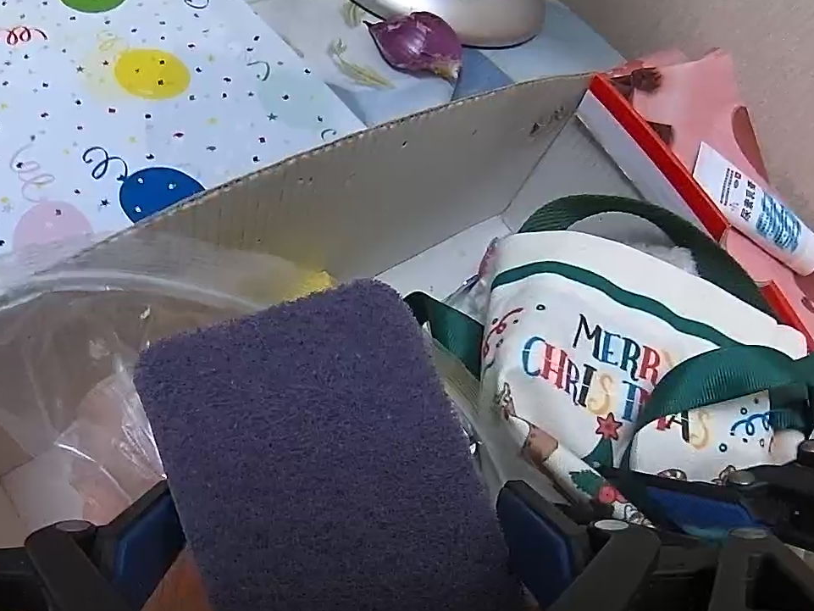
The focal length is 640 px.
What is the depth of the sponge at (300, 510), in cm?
13.6
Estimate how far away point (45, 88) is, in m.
0.304
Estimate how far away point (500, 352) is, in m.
0.180
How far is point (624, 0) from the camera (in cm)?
47.1
